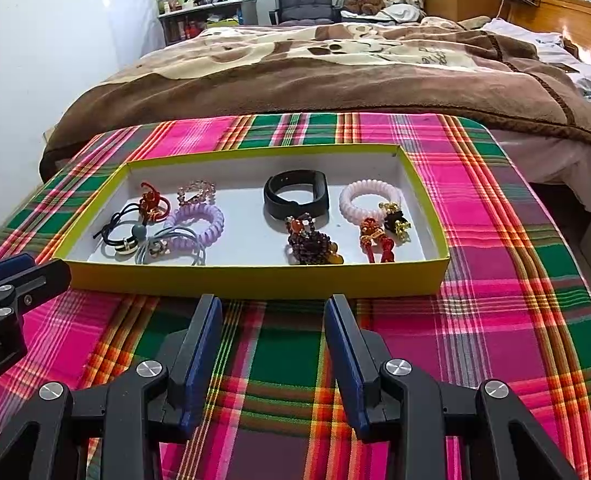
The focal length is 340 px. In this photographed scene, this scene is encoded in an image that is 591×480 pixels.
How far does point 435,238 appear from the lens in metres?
0.21

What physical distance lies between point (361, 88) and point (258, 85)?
251 millimetres

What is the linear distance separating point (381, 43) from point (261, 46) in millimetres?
431

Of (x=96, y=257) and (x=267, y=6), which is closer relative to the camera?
(x=96, y=257)

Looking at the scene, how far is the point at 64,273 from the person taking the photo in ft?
0.48

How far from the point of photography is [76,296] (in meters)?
0.22

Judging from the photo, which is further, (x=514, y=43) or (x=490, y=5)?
(x=490, y=5)

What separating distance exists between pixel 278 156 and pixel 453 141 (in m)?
0.22

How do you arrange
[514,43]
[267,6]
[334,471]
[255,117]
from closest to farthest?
1. [334,471]
2. [255,117]
3. [514,43]
4. [267,6]

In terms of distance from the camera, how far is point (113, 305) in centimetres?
21.5

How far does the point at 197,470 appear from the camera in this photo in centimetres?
13.3

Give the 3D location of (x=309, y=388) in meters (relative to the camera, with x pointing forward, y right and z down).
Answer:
(0.168, 0.009, 0.080)

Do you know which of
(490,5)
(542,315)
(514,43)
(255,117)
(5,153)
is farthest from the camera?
(490,5)

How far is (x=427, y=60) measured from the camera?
3.053ft

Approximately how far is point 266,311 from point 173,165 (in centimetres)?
19.2

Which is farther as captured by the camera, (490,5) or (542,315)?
(490,5)

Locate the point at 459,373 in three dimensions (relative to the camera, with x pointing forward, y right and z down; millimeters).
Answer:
(164, 94, 76)

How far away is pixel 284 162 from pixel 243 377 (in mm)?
203

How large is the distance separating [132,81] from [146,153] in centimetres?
56.9

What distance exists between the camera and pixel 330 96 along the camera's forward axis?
0.71 metres

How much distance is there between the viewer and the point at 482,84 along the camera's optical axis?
0.70 metres

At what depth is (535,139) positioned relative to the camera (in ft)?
2.07

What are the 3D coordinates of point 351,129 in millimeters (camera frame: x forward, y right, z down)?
(399, 71, -136)
